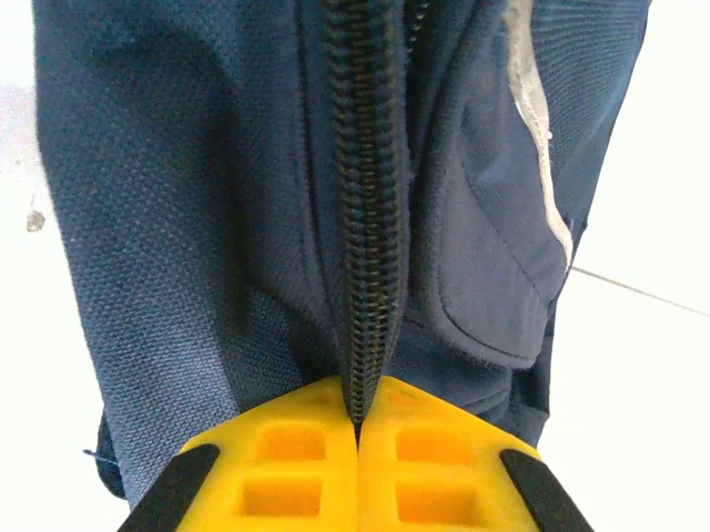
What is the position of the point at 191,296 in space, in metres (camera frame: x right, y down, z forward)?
(-0.027, 0.005, 0.073)

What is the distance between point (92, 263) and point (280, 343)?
0.034 m

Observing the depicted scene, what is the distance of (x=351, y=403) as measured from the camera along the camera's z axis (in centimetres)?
7.7

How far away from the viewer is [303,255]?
0.071 m

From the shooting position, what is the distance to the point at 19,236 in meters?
0.096

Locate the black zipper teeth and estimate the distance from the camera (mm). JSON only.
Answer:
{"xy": [368, 222], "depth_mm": 64}

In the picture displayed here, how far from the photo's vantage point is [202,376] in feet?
0.258

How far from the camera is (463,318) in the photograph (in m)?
0.109

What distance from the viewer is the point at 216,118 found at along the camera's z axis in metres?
0.065

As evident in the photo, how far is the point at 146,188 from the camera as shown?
0.066 metres

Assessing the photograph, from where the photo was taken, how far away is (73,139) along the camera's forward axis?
0.064 metres

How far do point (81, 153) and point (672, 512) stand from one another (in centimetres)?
74.4

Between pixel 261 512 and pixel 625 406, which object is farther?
pixel 625 406

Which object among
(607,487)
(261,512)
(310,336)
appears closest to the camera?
(261,512)

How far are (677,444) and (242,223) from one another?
0.736m

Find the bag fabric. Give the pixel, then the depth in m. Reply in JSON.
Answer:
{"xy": [166, 200], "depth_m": 0.067}

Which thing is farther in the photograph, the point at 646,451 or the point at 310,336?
the point at 646,451

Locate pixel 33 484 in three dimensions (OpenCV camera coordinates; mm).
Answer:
(-90, 62, 121)

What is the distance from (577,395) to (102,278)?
725mm
